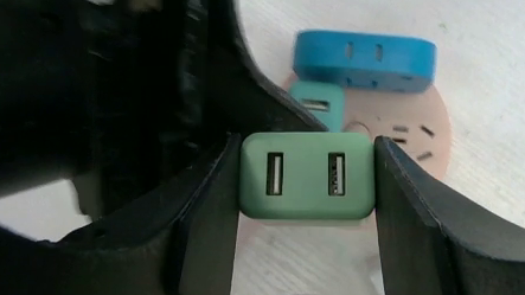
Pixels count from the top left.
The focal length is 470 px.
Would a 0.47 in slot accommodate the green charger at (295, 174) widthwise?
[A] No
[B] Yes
A
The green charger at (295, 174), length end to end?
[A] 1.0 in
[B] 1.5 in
B
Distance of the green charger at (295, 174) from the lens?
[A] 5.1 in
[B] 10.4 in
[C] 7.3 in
A
